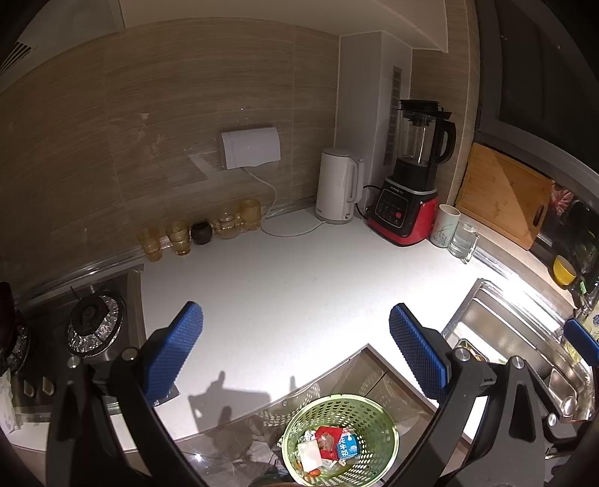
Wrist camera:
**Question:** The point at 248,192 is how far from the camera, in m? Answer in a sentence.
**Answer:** I'd say 0.777 m.

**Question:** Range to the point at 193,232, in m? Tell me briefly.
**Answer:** Approximately 0.679 m.

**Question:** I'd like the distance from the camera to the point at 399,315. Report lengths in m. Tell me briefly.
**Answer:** Approximately 0.096 m.

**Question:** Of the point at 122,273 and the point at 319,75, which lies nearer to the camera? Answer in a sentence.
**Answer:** That's the point at 122,273.

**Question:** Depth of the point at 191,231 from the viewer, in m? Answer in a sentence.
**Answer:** The depth is 0.681 m.

